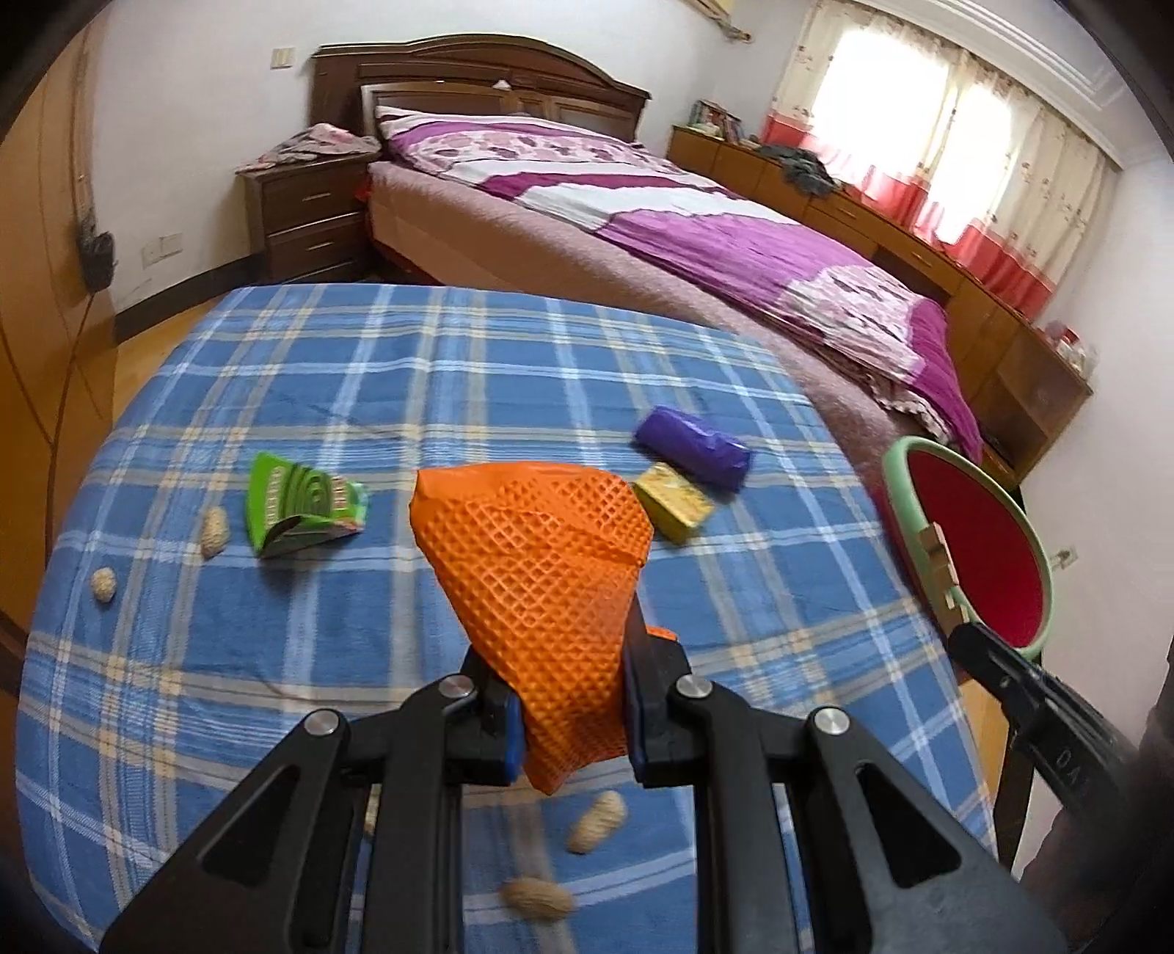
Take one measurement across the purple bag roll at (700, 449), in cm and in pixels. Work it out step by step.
Physical span ≈ 7.1 cm
Edge pixels: (646, 418), (745, 476)
Apparent span = √((745 - 646)² + (476 - 418)²) = 115 px
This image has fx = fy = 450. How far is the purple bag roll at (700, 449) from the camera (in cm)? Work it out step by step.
Distance from the camera = focal length × physical span / apparent span = 450 × 7.1 / 115 = 27.8 cm
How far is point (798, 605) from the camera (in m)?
0.226
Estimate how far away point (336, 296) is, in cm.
33.2
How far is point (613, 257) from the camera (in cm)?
84.2
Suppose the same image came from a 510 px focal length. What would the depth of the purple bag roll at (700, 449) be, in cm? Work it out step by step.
Distance from the camera = focal length × physical span / apparent span = 510 × 7.1 / 115 = 31.5 cm
